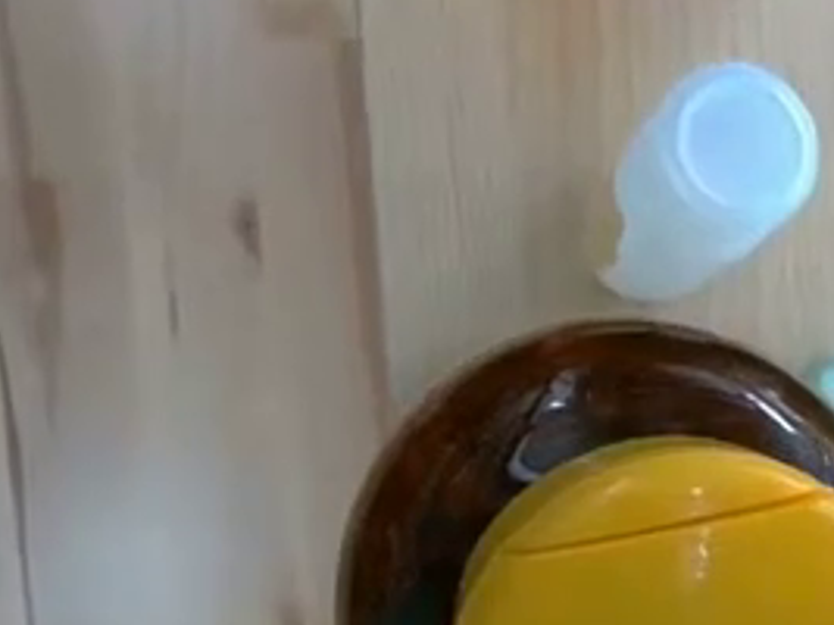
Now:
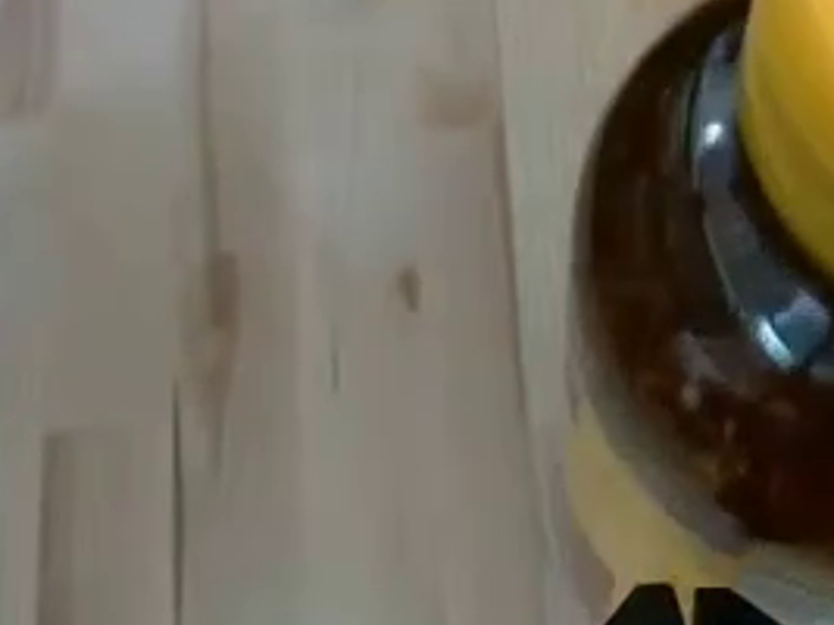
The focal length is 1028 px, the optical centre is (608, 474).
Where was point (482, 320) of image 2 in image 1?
[325, 265]
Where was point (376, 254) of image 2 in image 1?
[209, 185]
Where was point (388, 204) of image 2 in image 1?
[220, 126]
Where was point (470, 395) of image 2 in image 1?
[314, 346]
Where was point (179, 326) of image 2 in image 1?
out of view
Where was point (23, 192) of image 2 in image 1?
out of view
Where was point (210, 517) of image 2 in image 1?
[49, 471]
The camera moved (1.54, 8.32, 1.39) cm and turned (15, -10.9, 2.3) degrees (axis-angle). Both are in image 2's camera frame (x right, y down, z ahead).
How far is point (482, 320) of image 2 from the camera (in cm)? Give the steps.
Same point in image 1: (325, 265)
Lens distortion: small
Without the rotation = (325, 265) rotated by (-15, 10.9, -2.3) degrees = (529, 547)
Shift in y = 547 - 320 = 227 px
Pixels from centre = 547 - 474 = 73 px
Depth = (focal length * move down - pixels from centre * move ahead) / shift = (1028 * 8.32 - 73 * 1.39) / 227 = (8552.96 - 101.47) / 227 = 8451.49 / 227 = 37.2 cm
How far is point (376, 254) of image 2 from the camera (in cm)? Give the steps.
Same point in image 1: (209, 185)
Lens distortion: small
Without the rotation = (209, 185) rotated by (-15, 10.9, -2.3) degrees = (426, 481)
Shift in y = 481 - 254 = 227 px
Pixels from centre = 481 - 474 = 7 px
Depth = (focal length * move down - pixels from centre * move ahead) / shift = (1028 * 8.32 - 7 * 1.39) / 227 = (8552.96 - 9.73) / 227 = 8543.23 / 227 = 37.6 cm
